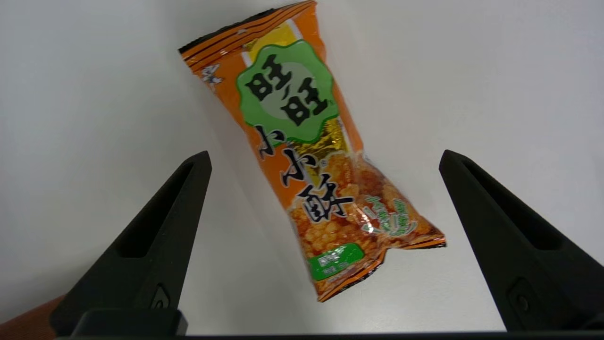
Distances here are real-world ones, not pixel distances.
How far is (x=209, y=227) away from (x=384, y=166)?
150 mm

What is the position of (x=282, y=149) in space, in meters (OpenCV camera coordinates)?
(-0.016, -0.016, 0.204)

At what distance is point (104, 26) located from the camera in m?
0.256

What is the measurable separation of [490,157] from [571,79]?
0.320 feet

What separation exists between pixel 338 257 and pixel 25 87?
29.0 cm

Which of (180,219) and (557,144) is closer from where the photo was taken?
(180,219)

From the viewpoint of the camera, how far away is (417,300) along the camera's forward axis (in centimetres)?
24.1

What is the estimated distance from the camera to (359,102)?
25.1 cm

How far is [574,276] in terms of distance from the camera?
0.219 feet

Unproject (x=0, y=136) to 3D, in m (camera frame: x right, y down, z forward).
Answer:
(-0.252, -0.031, 0.249)

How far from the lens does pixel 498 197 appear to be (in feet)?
0.301

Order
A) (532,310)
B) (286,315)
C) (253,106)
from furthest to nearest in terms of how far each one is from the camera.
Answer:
(286,315) > (253,106) > (532,310)

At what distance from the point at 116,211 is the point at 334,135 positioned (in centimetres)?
18.6

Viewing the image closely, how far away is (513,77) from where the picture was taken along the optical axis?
254mm

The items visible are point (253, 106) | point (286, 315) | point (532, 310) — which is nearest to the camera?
point (532, 310)

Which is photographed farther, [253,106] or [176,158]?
[176,158]

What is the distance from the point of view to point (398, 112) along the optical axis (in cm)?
25.1

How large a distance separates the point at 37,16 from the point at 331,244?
1.011 feet

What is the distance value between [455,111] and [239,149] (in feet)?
0.595

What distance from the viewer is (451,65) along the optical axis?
254mm

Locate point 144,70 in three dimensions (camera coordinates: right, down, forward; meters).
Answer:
(-0.136, -0.087, 0.253)

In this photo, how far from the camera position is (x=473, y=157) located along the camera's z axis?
0.249 m
